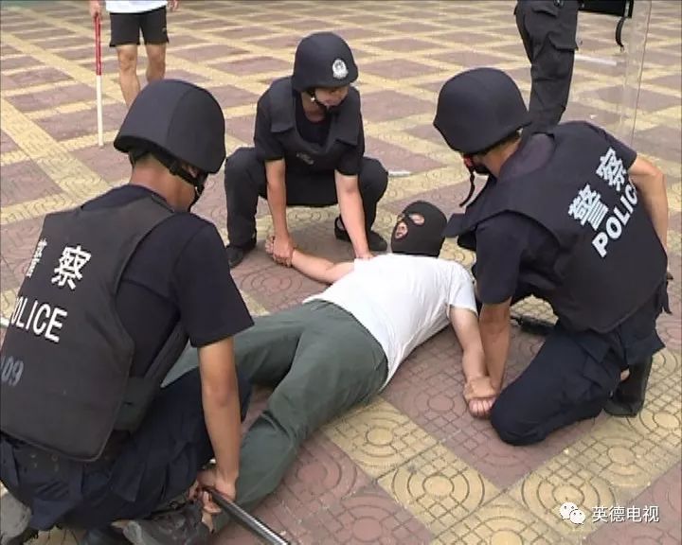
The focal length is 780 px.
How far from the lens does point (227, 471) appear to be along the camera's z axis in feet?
6.25

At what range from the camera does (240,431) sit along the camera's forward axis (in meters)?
1.90

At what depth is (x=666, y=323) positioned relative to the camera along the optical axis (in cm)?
303

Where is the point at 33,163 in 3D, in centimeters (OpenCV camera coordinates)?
(-189, -67, 480)

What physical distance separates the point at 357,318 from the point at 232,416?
810 mm

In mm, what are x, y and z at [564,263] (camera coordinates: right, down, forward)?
(632, -26, 2213)

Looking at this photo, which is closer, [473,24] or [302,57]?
[302,57]

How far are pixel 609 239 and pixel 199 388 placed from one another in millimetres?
1234

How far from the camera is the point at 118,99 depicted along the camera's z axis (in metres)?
6.37

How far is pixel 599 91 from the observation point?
6594 millimetres

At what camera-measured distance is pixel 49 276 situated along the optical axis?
63.5 inches

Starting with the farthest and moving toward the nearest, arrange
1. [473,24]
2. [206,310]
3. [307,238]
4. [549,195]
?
[473,24]
[307,238]
[549,195]
[206,310]

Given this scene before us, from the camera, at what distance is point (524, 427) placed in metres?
2.34

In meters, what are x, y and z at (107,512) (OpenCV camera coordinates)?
(-0.52, 0.54, 1.75)

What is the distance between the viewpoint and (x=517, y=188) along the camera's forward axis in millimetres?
2164

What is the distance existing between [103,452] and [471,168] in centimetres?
129

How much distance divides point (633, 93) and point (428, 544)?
12.4 feet

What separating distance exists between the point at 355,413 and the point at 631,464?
2.79 feet

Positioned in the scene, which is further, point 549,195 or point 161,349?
point 549,195

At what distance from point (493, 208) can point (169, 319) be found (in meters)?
0.99

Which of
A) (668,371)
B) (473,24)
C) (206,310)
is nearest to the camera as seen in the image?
(206,310)

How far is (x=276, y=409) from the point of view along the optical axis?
2.23 m
